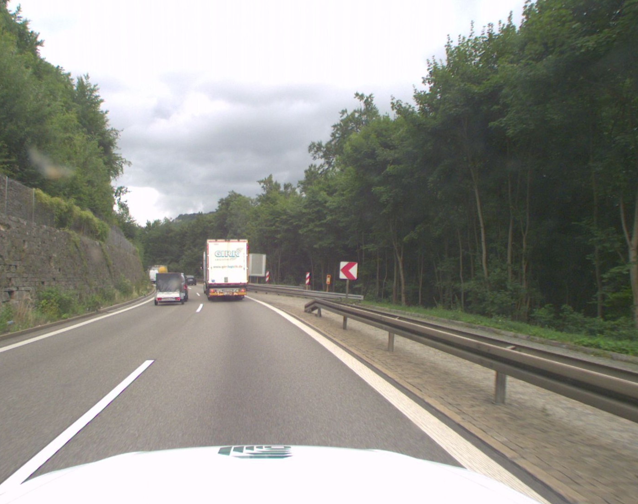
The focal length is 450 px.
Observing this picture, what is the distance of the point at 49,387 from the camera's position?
576 centimetres

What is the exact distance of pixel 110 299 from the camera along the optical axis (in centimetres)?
2315

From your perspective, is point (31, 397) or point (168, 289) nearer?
point (31, 397)

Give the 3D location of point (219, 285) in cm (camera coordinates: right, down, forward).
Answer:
(-621, 203, 2657)

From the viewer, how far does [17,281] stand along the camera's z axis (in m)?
13.8

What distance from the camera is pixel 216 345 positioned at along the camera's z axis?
32.0ft

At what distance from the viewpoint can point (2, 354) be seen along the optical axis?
8.34 m

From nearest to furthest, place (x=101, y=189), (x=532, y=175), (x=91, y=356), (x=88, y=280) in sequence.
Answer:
(x=91, y=356)
(x=88, y=280)
(x=532, y=175)
(x=101, y=189)

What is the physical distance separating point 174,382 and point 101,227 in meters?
25.1

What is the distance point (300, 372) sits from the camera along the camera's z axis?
7090 millimetres

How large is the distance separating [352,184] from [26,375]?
94.5ft

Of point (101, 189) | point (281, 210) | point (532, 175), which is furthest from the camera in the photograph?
point (281, 210)

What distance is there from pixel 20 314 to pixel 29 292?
1.53 meters

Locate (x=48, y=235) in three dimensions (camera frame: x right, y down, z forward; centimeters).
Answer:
(-1177, -75, 1779)

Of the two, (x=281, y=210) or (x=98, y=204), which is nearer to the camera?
(x=98, y=204)

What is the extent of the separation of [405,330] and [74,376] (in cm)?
589

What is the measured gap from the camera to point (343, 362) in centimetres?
798

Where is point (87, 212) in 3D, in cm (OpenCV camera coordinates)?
(-1412, -239, 2533)

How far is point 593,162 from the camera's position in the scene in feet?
54.1

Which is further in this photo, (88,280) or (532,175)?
(532,175)

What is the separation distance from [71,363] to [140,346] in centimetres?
208

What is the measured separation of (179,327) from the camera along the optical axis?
1316 cm

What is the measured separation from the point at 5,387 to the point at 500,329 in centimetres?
1638
